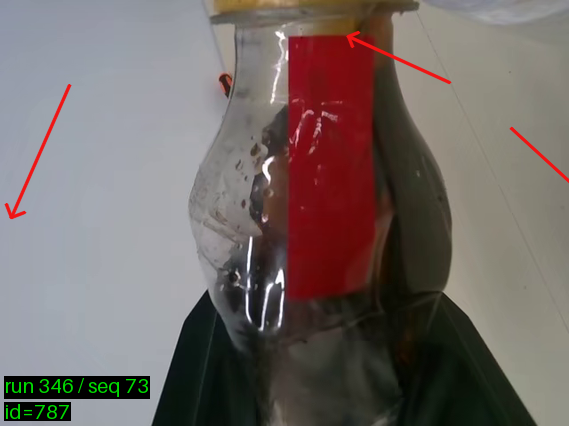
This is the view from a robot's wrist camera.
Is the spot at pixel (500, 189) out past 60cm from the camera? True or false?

False.

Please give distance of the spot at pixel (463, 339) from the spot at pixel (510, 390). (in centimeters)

About 1.1cm, straight-line.

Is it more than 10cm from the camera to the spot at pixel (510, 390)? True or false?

False.

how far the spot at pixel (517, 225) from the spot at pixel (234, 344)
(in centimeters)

Roughly 25.3cm.

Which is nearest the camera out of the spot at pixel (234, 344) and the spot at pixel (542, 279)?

The spot at pixel (234, 344) sits closer.

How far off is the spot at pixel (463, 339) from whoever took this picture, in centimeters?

I'd say 6.9cm.

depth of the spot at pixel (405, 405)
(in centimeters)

6.8cm or so.

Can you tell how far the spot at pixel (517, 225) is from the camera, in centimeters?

24.7cm.

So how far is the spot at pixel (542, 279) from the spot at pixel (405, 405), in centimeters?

Somewhere around 22.9cm.

